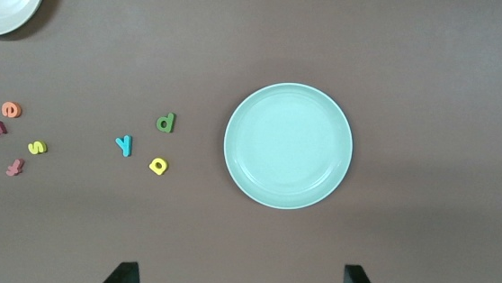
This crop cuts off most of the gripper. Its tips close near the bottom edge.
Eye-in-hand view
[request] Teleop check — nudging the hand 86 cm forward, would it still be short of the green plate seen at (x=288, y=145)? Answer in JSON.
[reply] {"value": false}
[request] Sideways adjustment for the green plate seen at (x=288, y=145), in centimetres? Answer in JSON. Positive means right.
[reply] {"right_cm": 4.8}
